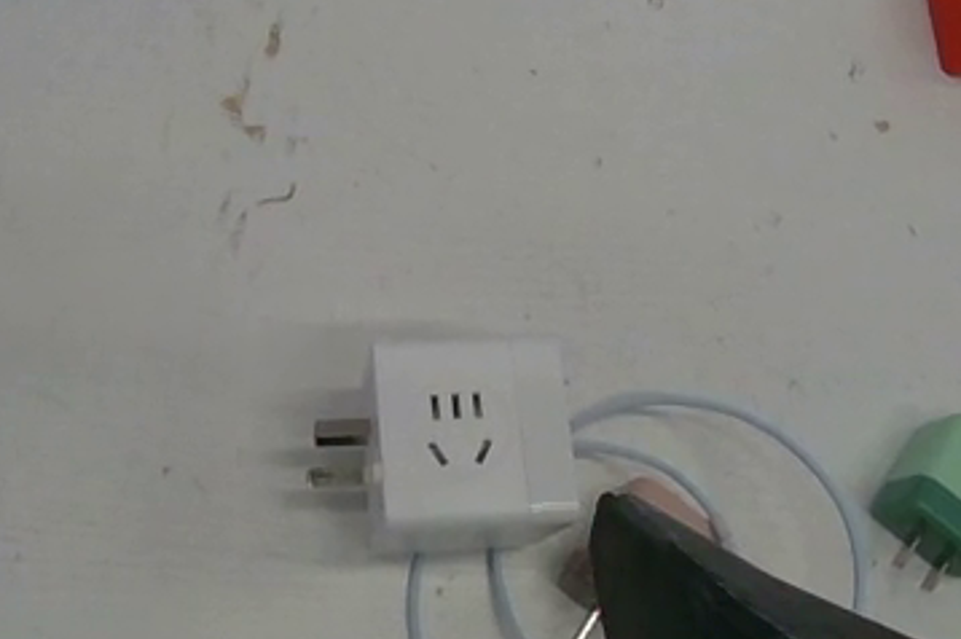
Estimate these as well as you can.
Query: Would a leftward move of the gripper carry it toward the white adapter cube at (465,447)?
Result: No
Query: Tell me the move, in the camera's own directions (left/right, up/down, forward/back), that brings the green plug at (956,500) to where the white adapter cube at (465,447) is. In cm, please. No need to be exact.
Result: Left: 18 centimeters, up: 2 centimeters, back: 5 centimeters
